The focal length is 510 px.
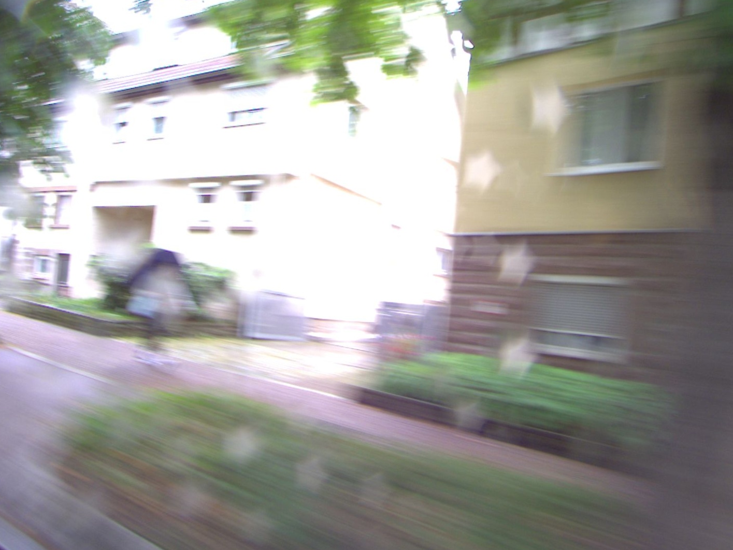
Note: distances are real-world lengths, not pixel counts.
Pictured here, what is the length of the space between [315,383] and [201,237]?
27.1ft

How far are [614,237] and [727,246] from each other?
5.76 meters

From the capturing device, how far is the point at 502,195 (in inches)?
336

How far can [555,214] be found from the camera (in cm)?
796

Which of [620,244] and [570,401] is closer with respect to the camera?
[570,401]

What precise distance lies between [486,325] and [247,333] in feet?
20.5

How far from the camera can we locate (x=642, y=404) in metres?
2.17

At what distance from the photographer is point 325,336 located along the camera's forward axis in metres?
14.2

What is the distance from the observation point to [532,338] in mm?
8040

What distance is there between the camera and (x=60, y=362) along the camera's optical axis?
723 cm

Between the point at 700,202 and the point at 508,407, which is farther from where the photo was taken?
the point at 508,407

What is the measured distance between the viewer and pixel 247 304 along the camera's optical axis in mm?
12190

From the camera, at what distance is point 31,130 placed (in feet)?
33.3

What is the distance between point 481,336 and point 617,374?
2134mm

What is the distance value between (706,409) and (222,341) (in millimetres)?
10376

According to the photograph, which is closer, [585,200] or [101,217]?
[585,200]

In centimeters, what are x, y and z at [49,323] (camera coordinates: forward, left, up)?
(1076, 667, -98)

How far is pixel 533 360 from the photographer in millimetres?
7892

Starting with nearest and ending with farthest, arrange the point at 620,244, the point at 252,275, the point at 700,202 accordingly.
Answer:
the point at 700,202 < the point at 620,244 < the point at 252,275

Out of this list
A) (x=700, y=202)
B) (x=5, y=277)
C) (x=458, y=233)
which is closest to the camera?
(x=700, y=202)

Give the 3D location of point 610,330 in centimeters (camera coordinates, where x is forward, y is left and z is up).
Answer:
(746, -359, -79)

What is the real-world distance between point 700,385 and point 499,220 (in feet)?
21.8

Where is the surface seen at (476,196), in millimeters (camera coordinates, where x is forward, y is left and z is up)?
(8813, -1880, 1277)
